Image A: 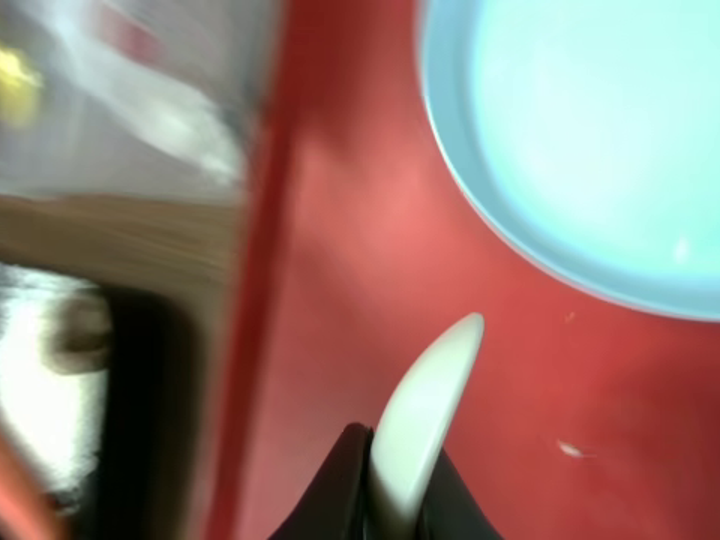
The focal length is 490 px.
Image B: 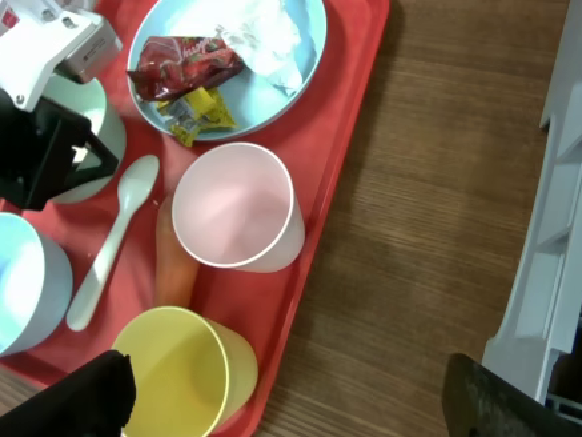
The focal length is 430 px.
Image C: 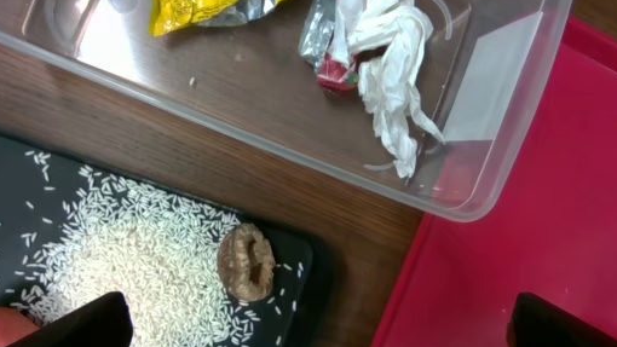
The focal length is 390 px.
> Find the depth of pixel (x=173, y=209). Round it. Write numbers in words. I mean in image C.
Twenty-seven centimetres
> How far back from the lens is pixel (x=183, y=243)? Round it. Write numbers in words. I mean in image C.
Twenty-seven centimetres
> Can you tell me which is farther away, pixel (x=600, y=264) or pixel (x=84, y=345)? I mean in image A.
Pixel (x=84, y=345)
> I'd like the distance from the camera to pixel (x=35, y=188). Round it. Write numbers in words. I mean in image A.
Thirty-four centimetres
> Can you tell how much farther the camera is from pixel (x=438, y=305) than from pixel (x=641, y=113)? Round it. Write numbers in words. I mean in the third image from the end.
Three centimetres
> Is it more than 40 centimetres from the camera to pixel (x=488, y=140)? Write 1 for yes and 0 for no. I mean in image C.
0
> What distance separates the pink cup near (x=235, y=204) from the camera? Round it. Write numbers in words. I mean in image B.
Thirty-two centimetres
